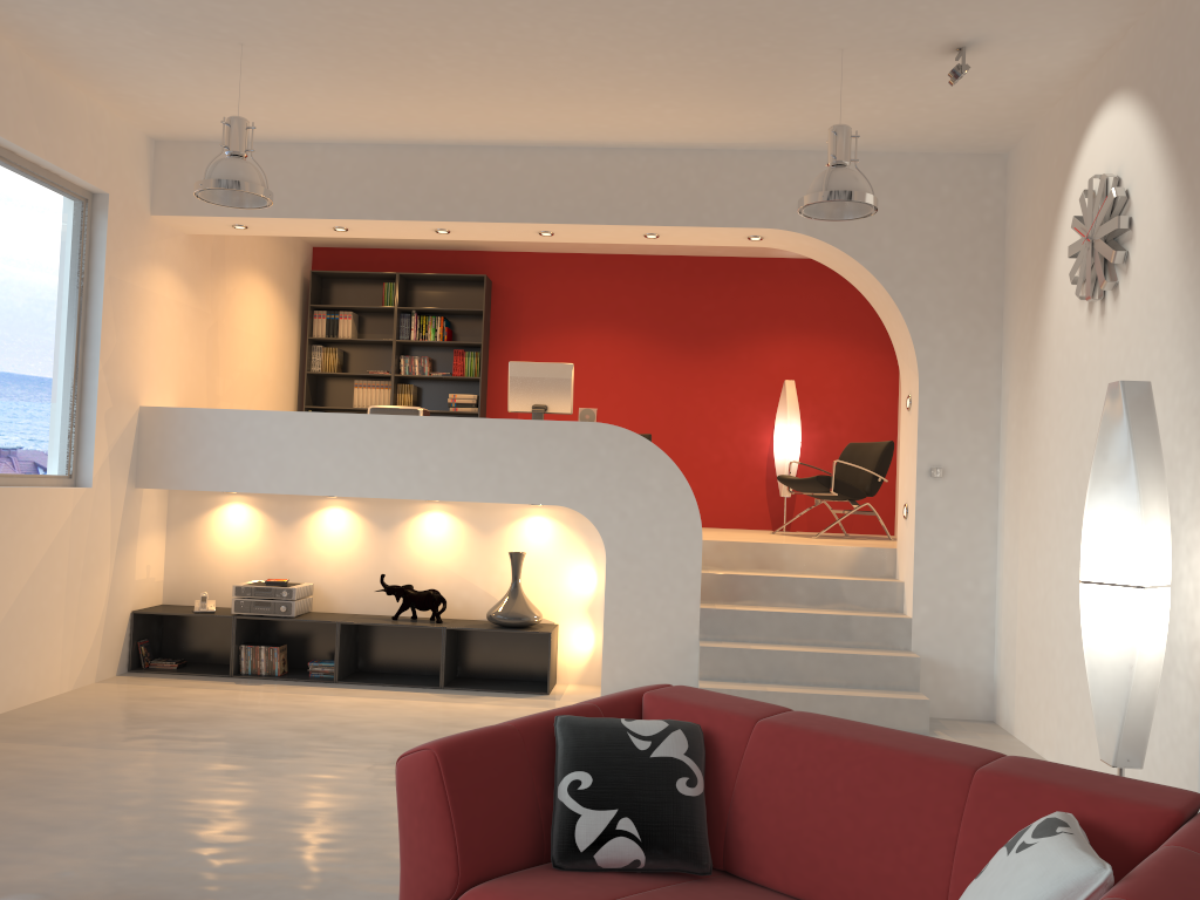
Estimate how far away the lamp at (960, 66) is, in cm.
500.0
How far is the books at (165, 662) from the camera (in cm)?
694.8
